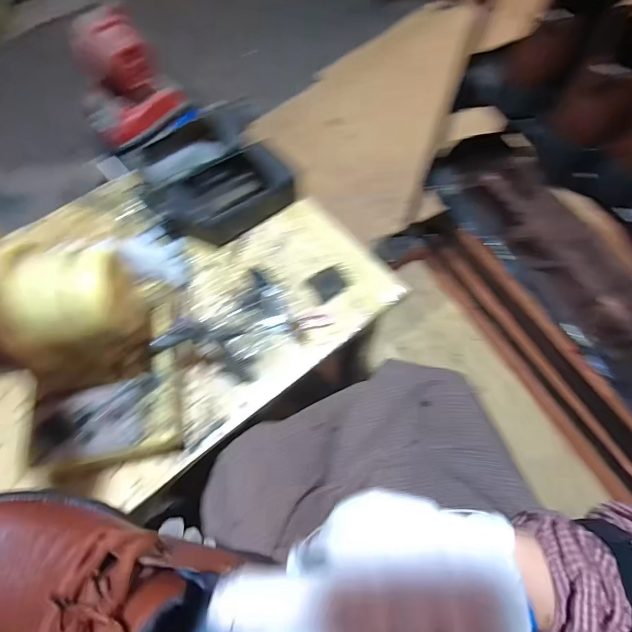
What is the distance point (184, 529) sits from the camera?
1.093 feet

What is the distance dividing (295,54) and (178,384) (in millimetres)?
1387

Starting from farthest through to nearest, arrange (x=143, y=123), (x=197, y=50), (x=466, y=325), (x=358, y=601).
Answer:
(x=197, y=50)
(x=466, y=325)
(x=143, y=123)
(x=358, y=601)

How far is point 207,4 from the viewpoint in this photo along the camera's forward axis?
1.143 meters

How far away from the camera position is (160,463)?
437 millimetres

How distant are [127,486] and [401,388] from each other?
379 millimetres

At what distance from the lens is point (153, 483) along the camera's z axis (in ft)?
1.408

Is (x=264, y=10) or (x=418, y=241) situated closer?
(x=418, y=241)

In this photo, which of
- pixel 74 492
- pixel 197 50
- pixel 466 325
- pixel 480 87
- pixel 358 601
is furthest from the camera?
pixel 197 50

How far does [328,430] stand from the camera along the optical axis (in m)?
0.500

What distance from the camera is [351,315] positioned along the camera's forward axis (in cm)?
51.4

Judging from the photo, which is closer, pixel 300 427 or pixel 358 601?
pixel 358 601

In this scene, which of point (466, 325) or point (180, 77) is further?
point (180, 77)

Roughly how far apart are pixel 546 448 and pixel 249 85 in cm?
158.6

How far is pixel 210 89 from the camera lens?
131.4cm

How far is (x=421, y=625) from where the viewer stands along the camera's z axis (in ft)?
0.660

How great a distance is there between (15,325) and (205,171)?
0.377 meters

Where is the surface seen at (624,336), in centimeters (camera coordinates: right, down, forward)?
(61.5, 4.0, 71.0)

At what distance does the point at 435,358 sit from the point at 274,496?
28.90 inches

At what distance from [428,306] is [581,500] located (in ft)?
2.047

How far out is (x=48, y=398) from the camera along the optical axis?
40.2 cm

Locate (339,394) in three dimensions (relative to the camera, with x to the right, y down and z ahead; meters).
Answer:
(0.035, 0.115, 0.527)

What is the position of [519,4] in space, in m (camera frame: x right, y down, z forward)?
(0.306, -0.468, 0.535)
